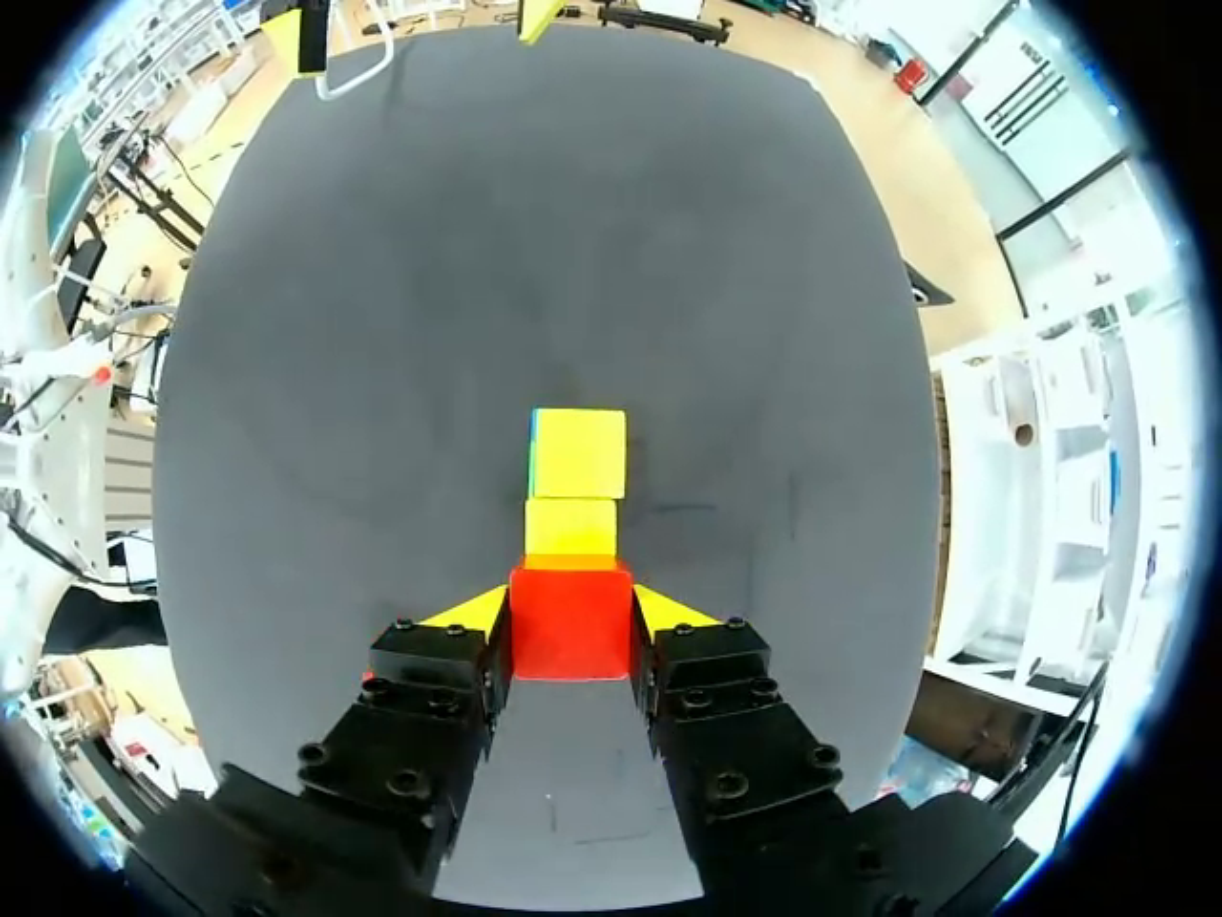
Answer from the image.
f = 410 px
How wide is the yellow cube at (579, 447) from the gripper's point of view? about 3.1 centimetres
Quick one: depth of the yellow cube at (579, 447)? about 13.3 centimetres
